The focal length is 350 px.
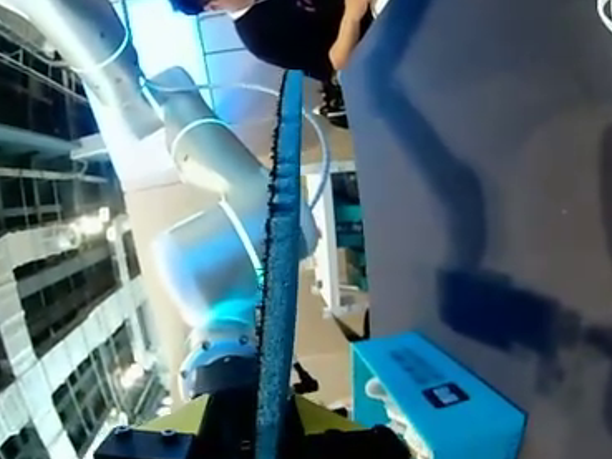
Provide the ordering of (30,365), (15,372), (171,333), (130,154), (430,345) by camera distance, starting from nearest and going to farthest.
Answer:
(430,345)
(130,154)
(171,333)
(15,372)
(30,365)

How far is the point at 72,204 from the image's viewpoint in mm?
5757

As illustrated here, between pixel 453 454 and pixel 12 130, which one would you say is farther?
pixel 12 130

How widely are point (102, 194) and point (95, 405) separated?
429.1 centimetres

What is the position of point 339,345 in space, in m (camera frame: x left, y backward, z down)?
(-0.287, -2.747, 0.936)

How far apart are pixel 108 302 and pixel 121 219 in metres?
1.73

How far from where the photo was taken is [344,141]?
6.982 feet

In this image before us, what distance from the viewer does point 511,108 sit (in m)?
0.34

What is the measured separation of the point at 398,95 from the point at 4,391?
17.310 ft

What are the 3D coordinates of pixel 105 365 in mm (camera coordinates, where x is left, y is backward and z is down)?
(3965, -5792, 2697)

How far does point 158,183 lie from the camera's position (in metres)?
2.16

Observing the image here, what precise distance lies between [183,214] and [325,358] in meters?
1.60

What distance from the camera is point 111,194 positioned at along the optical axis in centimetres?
638.2

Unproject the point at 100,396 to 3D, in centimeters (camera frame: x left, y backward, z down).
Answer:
(389.4, -533.7, 320.9)

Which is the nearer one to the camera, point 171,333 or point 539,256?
point 539,256

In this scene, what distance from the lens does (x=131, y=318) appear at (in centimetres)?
654.8

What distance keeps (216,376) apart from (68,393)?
6.43m

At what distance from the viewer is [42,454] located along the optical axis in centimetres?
341.0

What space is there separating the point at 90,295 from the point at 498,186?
7189 millimetres

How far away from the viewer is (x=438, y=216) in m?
0.56

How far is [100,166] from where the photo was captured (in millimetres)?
6167

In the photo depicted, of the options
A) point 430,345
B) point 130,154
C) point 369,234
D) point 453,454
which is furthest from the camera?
point 130,154

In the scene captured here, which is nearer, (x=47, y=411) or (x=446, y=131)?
(x=446, y=131)
